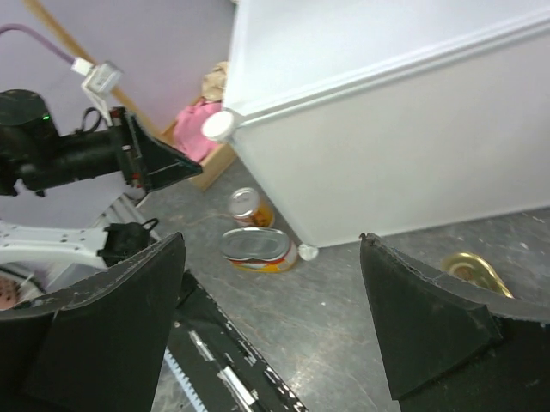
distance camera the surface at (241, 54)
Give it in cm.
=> ~40.7 centimetres
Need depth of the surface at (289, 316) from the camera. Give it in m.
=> ~0.537 metres
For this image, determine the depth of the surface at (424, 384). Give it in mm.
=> ~86 millimetres
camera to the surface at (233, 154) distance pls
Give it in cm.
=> ~77.7 centimetres
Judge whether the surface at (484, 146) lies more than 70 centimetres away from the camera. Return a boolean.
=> False
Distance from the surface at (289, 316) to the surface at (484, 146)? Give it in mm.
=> ~362 millimetres
